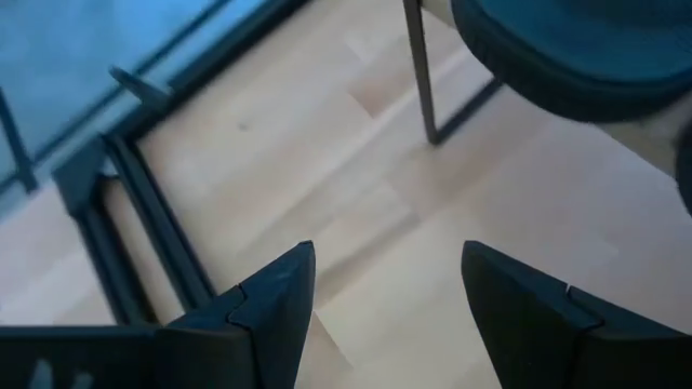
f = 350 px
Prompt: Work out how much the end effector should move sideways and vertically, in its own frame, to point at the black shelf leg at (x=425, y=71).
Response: Right: 3.0 centimetres; up: 5.5 centimetres

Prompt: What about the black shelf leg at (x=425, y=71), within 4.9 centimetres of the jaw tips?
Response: Nope

